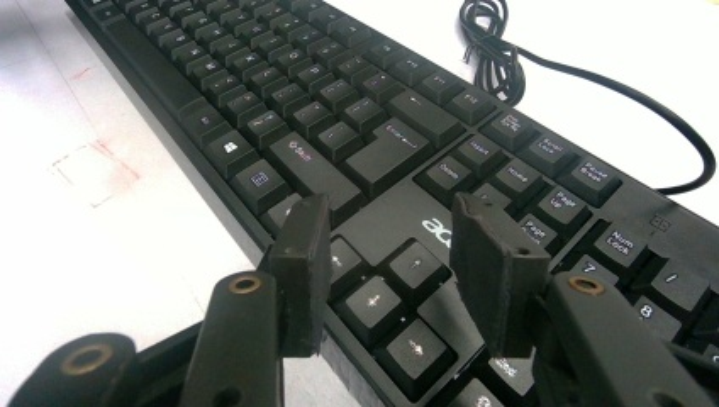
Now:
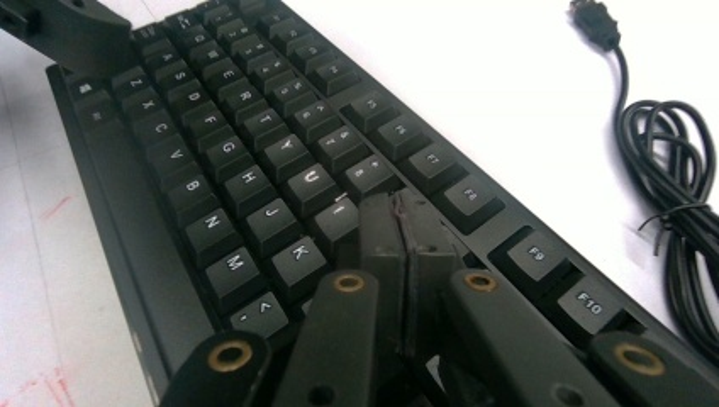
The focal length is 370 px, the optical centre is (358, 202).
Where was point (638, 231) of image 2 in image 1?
[466, 62]
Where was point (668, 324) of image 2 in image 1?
hidden
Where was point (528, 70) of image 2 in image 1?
out of view
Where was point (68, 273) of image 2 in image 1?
[97, 101]
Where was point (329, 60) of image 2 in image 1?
out of view
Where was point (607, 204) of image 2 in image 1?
[449, 50]
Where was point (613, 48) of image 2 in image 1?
out of view
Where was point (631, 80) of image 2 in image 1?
out of view
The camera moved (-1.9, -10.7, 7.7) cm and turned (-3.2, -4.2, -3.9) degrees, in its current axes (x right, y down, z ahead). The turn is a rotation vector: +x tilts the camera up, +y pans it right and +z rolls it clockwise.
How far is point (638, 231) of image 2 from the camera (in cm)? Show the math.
Match in image 1: (466, 62)
Lens distortion: small
Corrected for the turn = (466, 62) rotated by (3.2, 4.2, 3.9) degrees = (510, 43)
Disparity in y = 43 - 231 = -188 px
Pixels from centre = 43 - 202 = -159 px
Depth = (focal length × move down - pixels from centre × move ahead) / disparity = (370 × (-10.7) - (-159) × 7.7) / (-188) = (-3959 - (-1224.3)) / (-188) = -2734.7 / (-188) = 14.5 cm
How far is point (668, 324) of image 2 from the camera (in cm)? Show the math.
Match in image 1: hidden, so can't triangulate
Depth ≈ 12.2 cm
